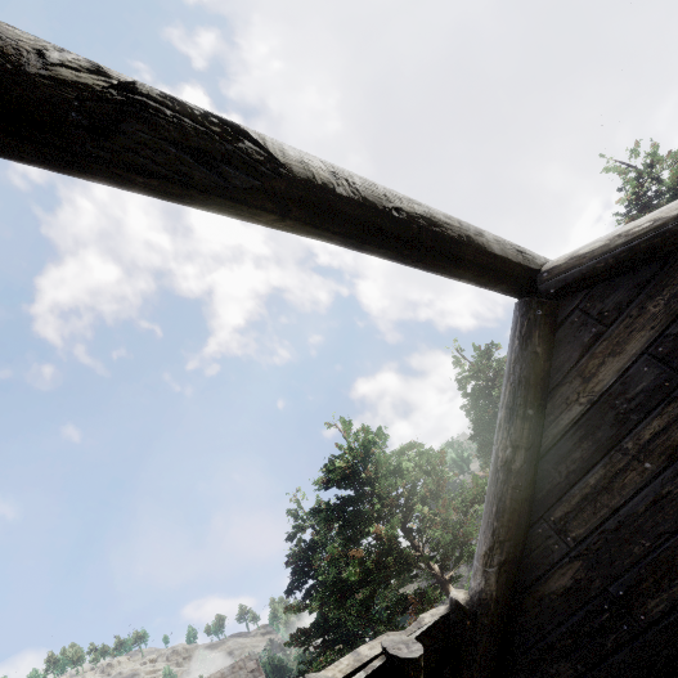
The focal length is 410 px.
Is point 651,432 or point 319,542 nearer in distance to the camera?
point 651,432

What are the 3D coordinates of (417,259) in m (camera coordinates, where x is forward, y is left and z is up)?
(2.78, -0.53, 0.54)

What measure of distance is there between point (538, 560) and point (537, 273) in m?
2.38

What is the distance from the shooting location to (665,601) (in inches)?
106

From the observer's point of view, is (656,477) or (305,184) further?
(656,477)

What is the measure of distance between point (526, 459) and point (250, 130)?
314 centimetres

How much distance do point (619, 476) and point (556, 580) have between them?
0.98m

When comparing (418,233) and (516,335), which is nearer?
(418,233)

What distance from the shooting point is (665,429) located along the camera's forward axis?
2.83m

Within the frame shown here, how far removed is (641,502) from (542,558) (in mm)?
899

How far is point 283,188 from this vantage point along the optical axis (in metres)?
2.03

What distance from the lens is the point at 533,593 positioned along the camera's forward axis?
3293mm

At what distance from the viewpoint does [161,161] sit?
1740mm

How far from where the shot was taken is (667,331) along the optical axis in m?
2.91

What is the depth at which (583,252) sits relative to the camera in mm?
3306

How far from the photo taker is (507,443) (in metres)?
3.46

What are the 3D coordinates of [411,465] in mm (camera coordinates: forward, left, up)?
(9811, -1728, -3023)

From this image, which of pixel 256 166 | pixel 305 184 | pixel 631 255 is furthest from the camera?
pixel 631 255

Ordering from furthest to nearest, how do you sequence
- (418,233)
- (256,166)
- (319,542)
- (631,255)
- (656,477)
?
(319,542)
(631,255)
(656,477)
(418,233)
(256,166)

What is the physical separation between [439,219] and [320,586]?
1920 centimetres

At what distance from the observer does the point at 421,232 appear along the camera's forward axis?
8.64 ft

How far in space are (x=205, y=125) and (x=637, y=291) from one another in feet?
10.3

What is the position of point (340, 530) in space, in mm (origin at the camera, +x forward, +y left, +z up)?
(10451, -31, -4907)
